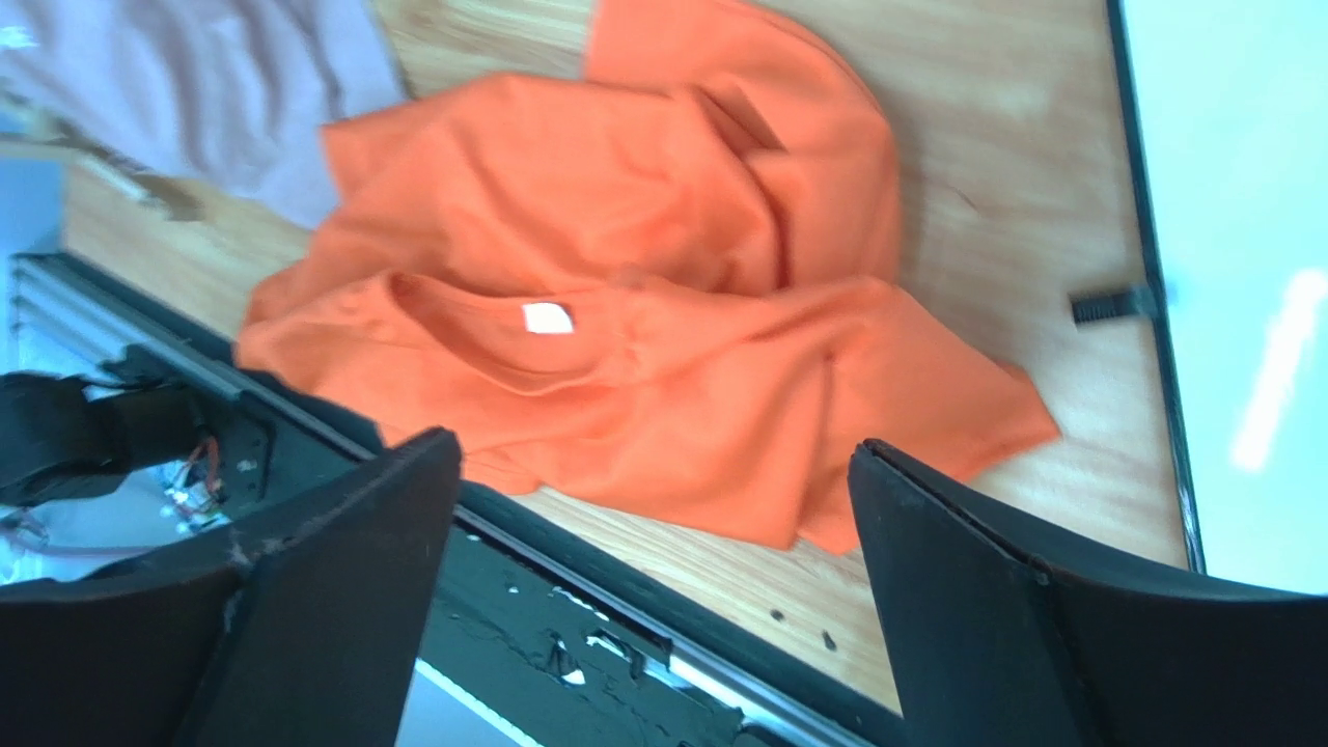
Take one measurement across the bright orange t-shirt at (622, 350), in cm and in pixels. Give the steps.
Actual span ≈ 27.9 cm
Edges: (475, 82), (723, 534)
Apparent span = √((723 - 475)² + (534 - 82)²) = 516 px
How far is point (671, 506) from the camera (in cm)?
33.8
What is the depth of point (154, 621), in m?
0.060
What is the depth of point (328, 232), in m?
0.413
